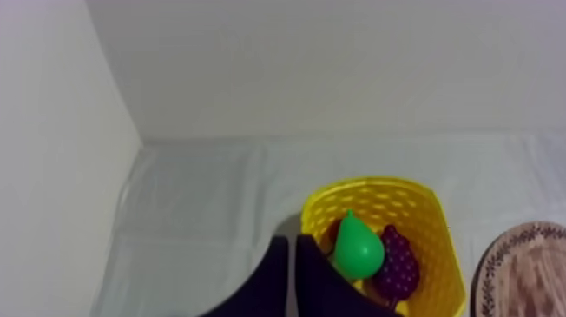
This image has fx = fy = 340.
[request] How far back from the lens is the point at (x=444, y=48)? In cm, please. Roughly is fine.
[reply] 51 cm
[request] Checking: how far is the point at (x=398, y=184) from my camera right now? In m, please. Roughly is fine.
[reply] 0.45 m
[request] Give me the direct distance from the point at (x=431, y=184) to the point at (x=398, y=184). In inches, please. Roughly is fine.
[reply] 5 in
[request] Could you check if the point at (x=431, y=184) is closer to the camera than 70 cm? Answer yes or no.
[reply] yes
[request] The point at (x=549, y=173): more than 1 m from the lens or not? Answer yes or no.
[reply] no
